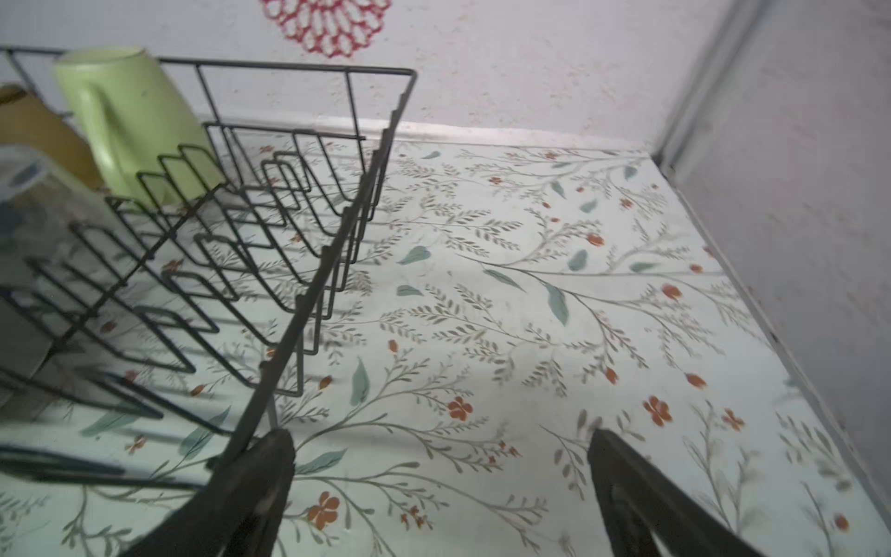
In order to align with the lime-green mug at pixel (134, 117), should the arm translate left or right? left
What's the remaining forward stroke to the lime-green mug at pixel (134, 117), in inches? 7.0 inches
